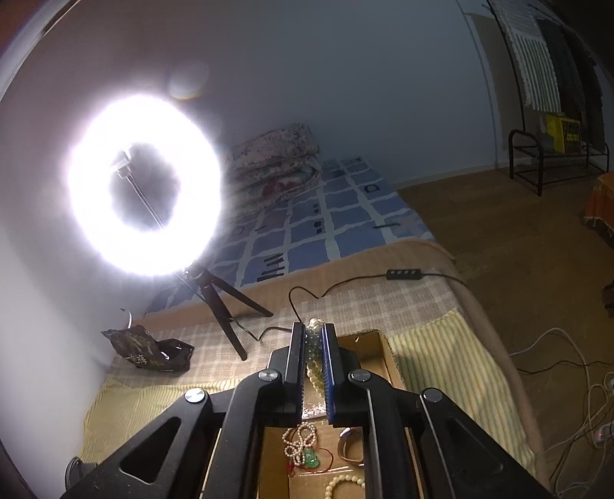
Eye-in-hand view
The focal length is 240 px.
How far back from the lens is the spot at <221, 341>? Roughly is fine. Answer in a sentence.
The camera is separated from the spot at <221, 341> by 47 centimeters.
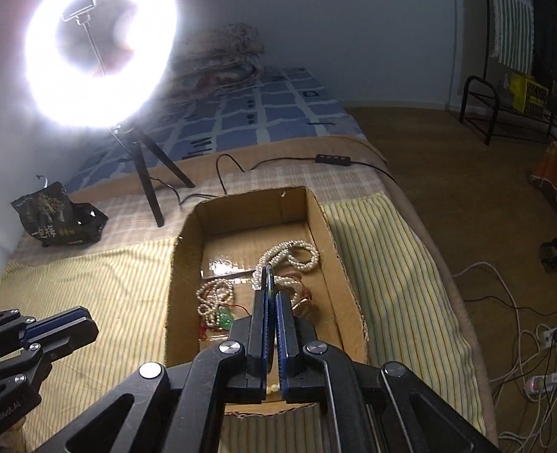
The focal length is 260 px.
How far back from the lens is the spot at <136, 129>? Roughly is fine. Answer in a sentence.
The camera is separated from the spot at <136, 129> by 36 centimeters.
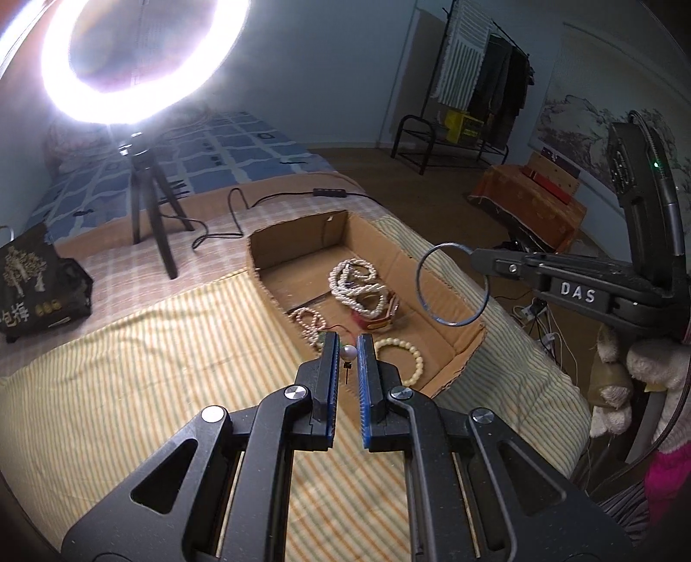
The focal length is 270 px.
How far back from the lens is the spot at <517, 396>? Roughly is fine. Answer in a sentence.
The camera is separated from the spot at <517, 396> by 26 centimeters.
